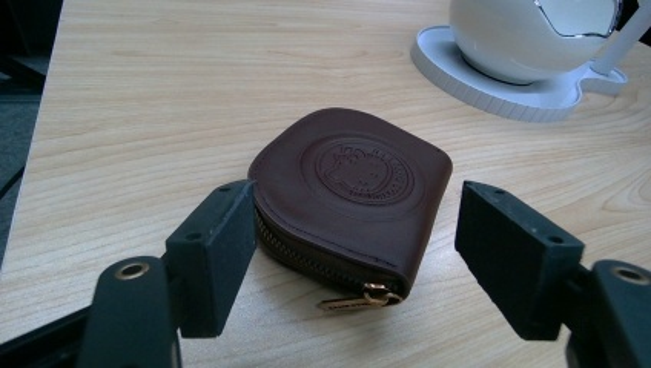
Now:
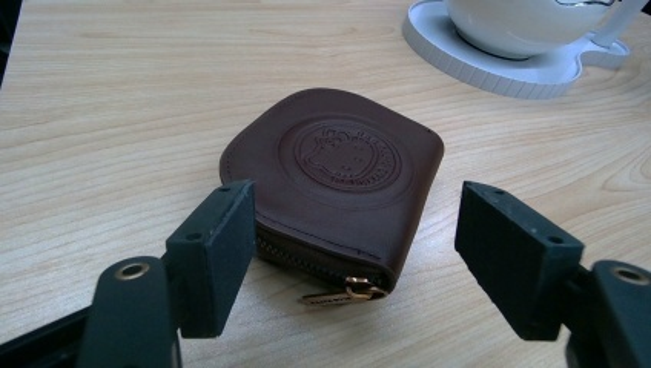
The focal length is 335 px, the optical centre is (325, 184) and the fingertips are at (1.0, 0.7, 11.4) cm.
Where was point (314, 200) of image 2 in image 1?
[335, 211]
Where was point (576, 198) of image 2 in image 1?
[577, 217]
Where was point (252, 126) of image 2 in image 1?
[276, 142]
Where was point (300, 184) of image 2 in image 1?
[321, 197]
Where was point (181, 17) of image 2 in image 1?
[204, 38]
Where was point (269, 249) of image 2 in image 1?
[292, 255]
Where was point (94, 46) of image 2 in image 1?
[124, 64]
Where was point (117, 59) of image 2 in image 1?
[146, 75]
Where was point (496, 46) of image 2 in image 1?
[500, 72]
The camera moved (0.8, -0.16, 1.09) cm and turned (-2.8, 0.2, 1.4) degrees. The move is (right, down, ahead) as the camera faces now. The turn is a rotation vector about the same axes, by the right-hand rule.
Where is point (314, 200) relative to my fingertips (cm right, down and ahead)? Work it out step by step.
Same point in image 1: (335, 211)
Lens distortion: small
With the camera's turn undone = (335, 211) rotated by (2.8, -0.2, -1.4) degrees = (334, 194)
Shift in x = 334 − 314 = 20 px
Pixels from centre = 334 − 325 = 9 px
Depth = (focal length × move right − pixels from centre × move ahead) ÷ shift = (335 × 0.8 − 9 × 1.09) ÷ 20 = (268 − 9.81) ÷ 20 = 258.19 ÷ 20 = 12.9 cm
Right of the camera = (x − centre x) × depth ÷ focal length = (314 − 325) × 12.9 ÷ 335 = -0.4 cm
Down from the camera = (y − centre y) × depth ÷ focal length = (200 − 184) × 12.9 ÷ 335 = 0.6 cm
From the fingertips = (right, down, depth) − fingertips = (-0.4, 0.6, 12.9) − (1.0, 0.7, 11.4) = (-1.4, -0.1, 1.5) cm
Is that point where the fingertips would close? no
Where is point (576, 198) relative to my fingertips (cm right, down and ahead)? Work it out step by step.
Same point in image 1: (577, 217)
Lens distortion: small
With the camera's turn undone = (577, 217) rotated by (2.8, -0.2, -1.4) degrees = (575, 194)
Shift in y = 194 − 198 = -4 px, too small to triangulate
Depth ≈ 20.5 cm
Right of the camera ≈ 15.6 cm
Down from the camera ≈ 0.9 cm
From the fingertips = (right, down, depth) − fingertips = (15.6, 0.9, 20.5) − (1.0, 0.7, 11.4) = (14.6, 0.2, 9.1) cm
Is that point where the fingertips would close? no
